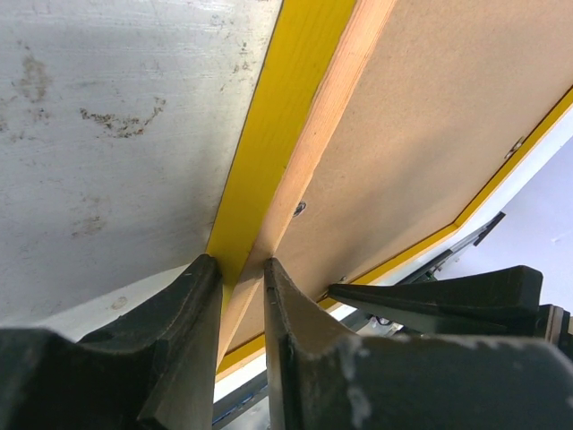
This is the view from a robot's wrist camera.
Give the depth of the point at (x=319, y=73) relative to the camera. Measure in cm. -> 10.0cm.
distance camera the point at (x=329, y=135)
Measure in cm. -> 12.1cm.
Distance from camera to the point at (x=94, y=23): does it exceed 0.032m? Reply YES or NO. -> YES.
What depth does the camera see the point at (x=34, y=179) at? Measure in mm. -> 80mm.
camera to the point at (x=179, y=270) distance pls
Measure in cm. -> 14.6cm.
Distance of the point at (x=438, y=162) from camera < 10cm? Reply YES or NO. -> NO.
